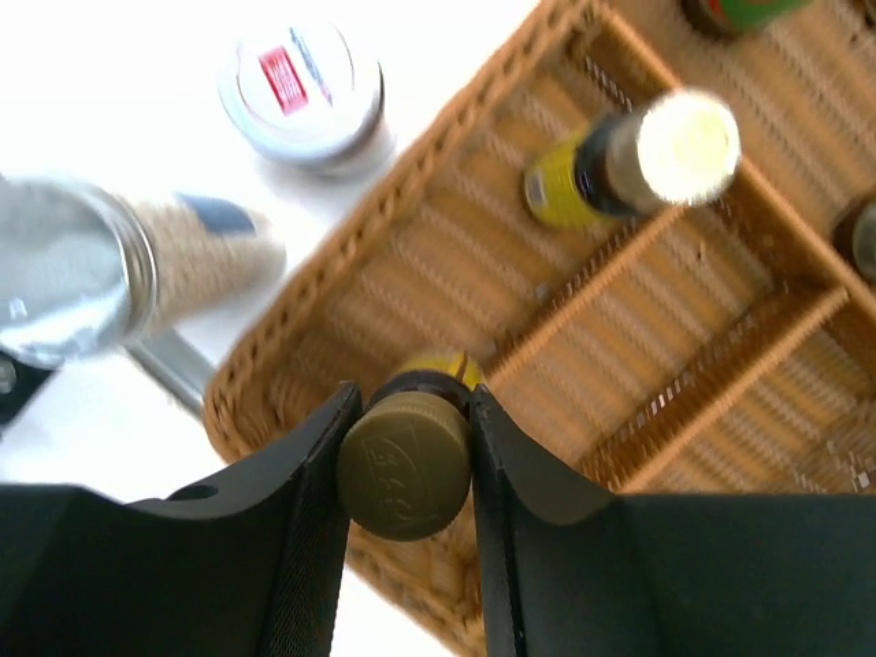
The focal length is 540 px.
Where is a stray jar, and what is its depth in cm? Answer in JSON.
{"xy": [661, 156], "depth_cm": 13.9}
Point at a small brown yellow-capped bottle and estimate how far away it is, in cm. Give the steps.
Pixel: (405, 455)
Edges: (347, 435), (470, 452)
Apparent size = √((470 − 347)² + (452 − 435)²) = 124 px
True size ≈ 2.5 cm
Distance = focal length × true size / apparent size = 540 × 2.5 / 124 = 10.9 cm
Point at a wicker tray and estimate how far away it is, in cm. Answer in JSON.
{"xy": [682, 349], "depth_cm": 30.3}
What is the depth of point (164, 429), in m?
0.326
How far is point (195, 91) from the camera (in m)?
0.289
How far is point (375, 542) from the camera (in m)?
0.285
